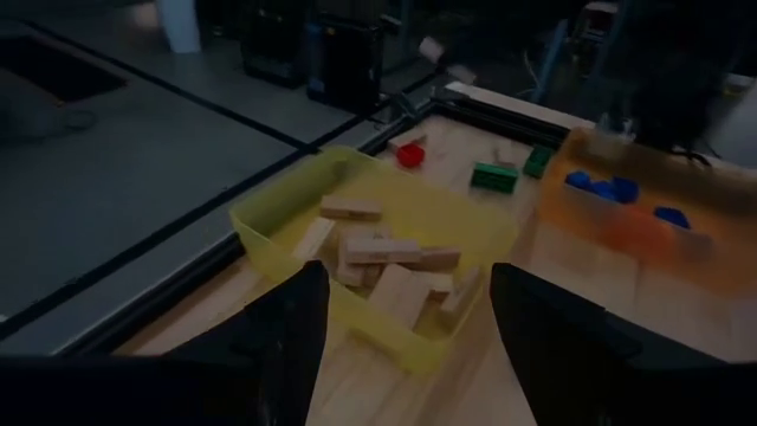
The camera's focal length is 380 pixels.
Input: Could you estimate how far the wooden block at (340, 207) is from the camera?
Output: It's roughly 0.482 meters from the lens.
Input: how far is the wooden block at (340, 207) off the gripper centerline, left or right?
Output: Probably 0.063 meters to the left.
